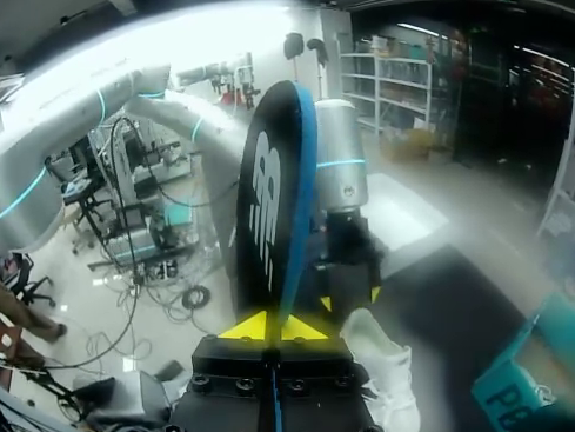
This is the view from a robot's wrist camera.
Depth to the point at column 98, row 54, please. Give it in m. 2.58m
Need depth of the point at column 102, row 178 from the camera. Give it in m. 1.70m
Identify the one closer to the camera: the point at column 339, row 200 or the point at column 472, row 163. The point at column 339, row 200
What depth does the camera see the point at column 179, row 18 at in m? 2.92m
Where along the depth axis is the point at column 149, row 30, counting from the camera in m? 2.80m
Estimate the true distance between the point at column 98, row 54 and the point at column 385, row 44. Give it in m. 4.81m
